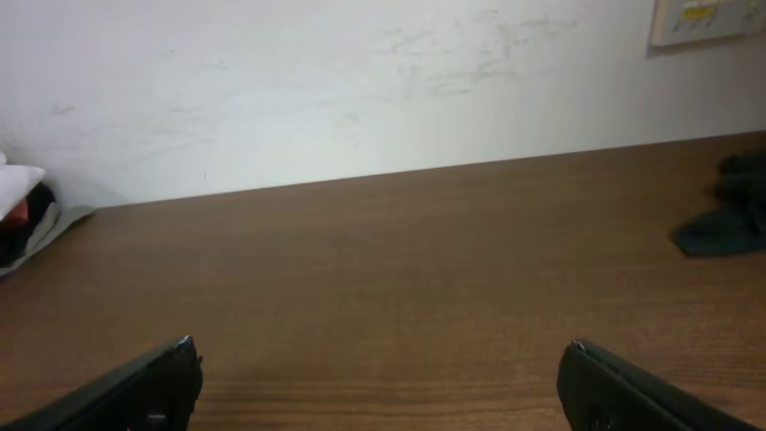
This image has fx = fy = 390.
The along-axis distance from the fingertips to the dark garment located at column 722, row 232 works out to 10.3 inches.
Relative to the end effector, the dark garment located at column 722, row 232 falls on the right.
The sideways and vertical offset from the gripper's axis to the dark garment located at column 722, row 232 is 13.0 inches to the right and 3.9 inches down.
